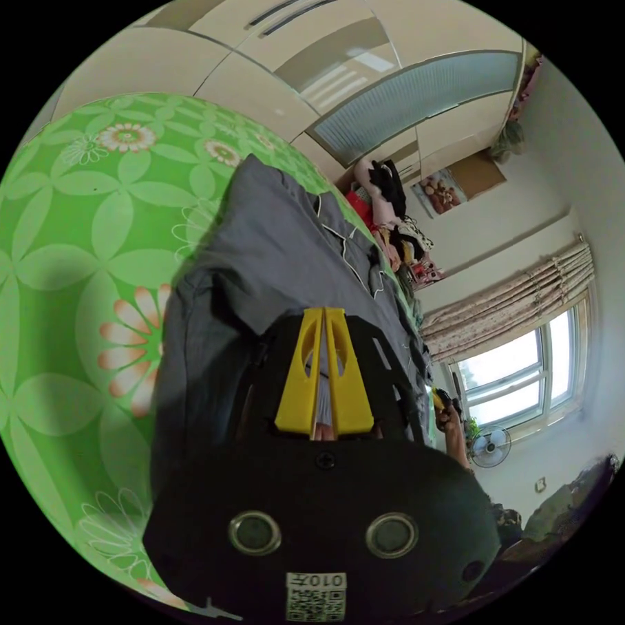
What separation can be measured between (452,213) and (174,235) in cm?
263.2

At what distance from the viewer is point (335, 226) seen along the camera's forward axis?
0.419 m

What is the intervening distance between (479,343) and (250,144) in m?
2.584

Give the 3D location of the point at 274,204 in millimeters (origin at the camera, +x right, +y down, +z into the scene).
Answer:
(-55, -157, 255)

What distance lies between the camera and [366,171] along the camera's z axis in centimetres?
101.6

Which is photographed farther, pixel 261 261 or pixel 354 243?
pixel 354 243

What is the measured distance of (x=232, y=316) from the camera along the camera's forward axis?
154 mm

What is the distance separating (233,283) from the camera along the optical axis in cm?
14.1

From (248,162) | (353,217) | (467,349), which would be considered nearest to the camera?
(248,162)

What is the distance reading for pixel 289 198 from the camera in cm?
28.9

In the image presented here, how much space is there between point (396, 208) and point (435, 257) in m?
1.266

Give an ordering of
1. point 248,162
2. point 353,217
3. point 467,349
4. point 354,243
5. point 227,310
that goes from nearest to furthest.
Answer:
point 227,310 < point 248,162 < point 354,243 < point 353,217 < point 467,349

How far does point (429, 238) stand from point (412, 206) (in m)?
0.451

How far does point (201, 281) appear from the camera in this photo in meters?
0.130

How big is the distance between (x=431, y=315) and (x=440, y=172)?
1758 millimetres

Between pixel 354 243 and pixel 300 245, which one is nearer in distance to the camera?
pixel 300 245

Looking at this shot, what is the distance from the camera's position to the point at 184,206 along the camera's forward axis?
154 millimetres

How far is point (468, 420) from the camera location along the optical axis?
2093 mm

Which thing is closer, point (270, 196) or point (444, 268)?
point (270, 196)

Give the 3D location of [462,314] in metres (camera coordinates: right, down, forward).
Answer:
(1.649, 0.026, 1.742)

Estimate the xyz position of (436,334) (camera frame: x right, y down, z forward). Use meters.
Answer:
(1.394, 0.251, 1.901)

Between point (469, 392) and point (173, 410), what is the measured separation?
3.485m

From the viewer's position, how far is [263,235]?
213mm
